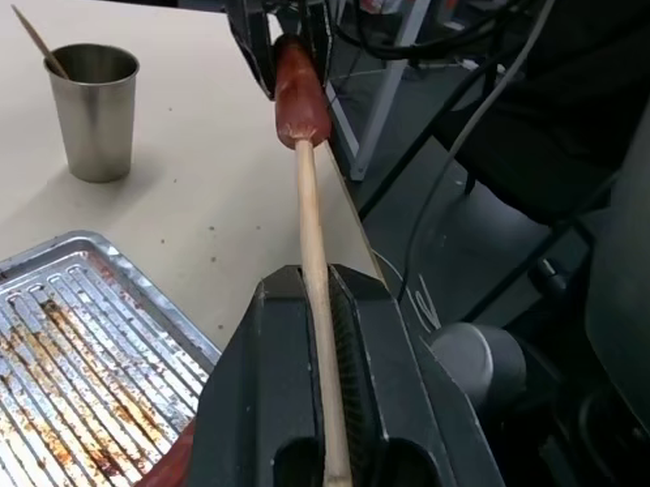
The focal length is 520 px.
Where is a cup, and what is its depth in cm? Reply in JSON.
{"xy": [95, 109], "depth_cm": 35.4}
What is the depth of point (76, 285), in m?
0.304
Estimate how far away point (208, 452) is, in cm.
6.0
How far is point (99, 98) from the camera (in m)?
0.349
